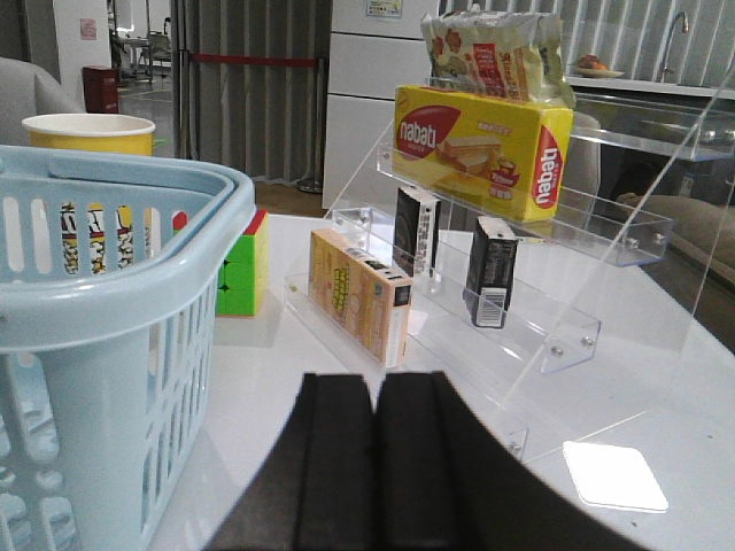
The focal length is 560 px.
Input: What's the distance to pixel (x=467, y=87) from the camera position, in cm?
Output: ~55.4 cm
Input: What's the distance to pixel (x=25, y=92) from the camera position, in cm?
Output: ~155.2 cm
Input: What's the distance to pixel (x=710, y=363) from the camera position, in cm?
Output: ~57.3 cm
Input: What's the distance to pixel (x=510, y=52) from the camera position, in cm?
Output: ~48.4 cm
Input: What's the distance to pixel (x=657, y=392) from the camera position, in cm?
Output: ~51.3 cm
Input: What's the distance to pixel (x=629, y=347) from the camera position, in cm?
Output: ~59.2 cm
